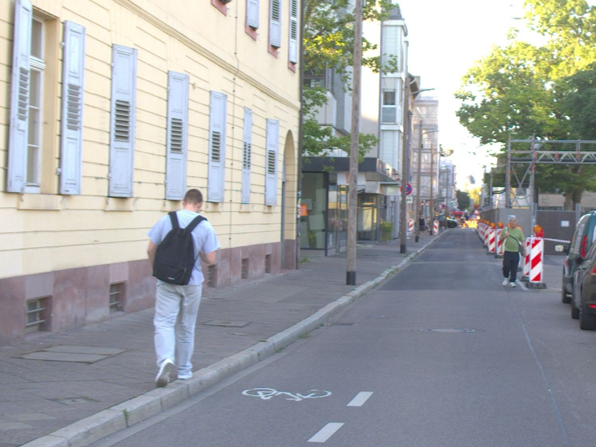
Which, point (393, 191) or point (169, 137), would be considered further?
point (393, 191)

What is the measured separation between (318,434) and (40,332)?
6.41 metres

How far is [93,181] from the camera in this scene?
17.0m

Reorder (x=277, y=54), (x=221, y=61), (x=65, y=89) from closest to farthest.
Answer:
(x=65, y=89)
(x=221, y=61)
(x=277, y=54)

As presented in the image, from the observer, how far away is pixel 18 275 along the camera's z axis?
14336 mm

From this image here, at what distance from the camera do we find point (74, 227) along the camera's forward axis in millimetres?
16352

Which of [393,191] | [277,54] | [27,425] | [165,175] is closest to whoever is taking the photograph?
[27,425]

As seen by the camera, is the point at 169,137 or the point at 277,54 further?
the point at 277,54

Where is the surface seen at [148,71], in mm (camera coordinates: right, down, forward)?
(-2126, -2149, 19376)

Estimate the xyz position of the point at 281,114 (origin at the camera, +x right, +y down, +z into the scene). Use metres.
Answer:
(-0.41, -2.60, 32.83)

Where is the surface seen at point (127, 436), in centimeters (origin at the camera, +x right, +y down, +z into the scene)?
(-118, 146, 942)

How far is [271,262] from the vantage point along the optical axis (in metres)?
31.8

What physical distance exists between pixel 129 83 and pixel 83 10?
216cm

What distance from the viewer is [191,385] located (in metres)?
11.8

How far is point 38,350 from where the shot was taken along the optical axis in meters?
13.5

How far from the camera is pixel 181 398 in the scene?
1141 cm

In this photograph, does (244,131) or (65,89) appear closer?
(65,89)

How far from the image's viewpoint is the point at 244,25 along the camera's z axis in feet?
89.6

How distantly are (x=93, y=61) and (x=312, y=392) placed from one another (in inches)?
245

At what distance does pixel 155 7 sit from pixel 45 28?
4.30m

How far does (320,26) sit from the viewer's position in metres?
41.7

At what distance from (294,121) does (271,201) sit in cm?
390

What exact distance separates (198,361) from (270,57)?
1943 centimetres
